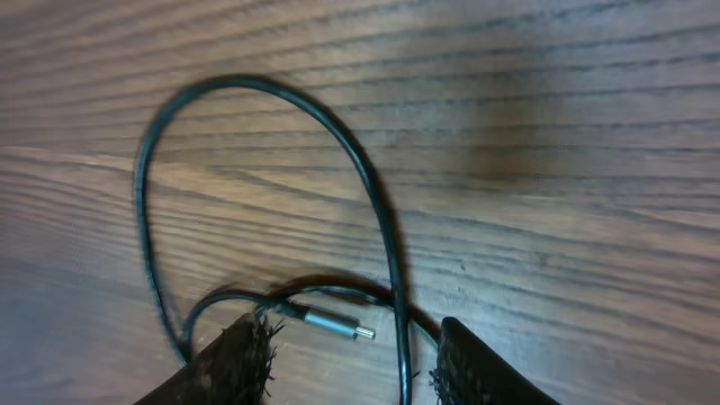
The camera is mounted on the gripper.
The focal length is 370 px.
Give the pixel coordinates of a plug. (335,326)
